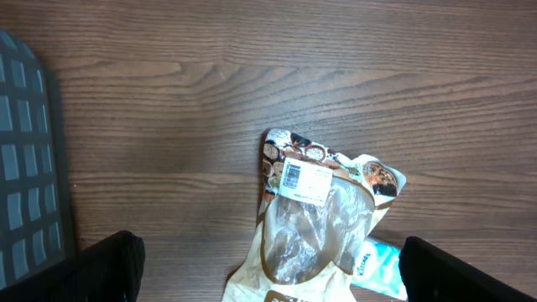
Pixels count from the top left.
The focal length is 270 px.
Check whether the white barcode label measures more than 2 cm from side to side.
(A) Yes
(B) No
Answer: A
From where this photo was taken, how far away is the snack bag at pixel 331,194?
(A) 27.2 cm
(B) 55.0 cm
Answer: A
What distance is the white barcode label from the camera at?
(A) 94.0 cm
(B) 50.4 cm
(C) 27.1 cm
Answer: C
